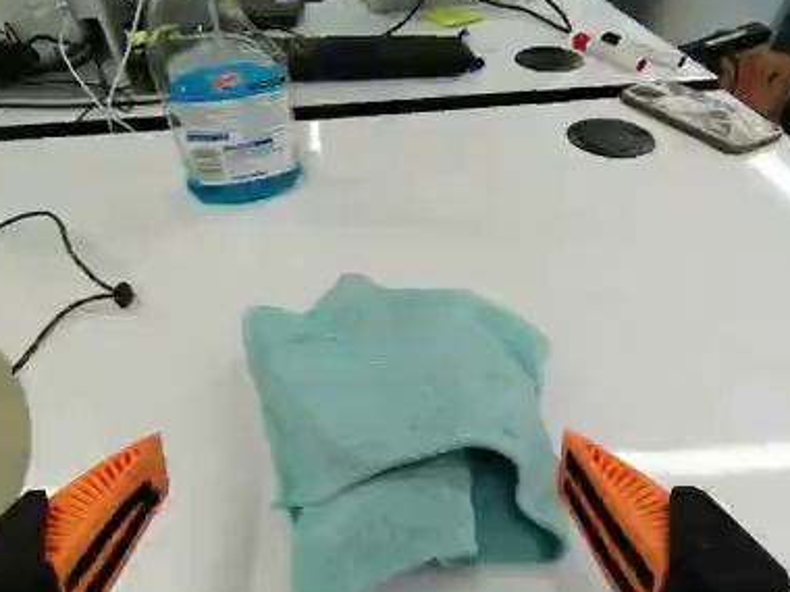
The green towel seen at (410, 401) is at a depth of 22.1 cm.
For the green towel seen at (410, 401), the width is 12.9 cm.
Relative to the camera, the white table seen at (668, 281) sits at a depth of 37.9 cm.
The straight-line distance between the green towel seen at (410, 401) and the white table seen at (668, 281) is 27.7 cm.
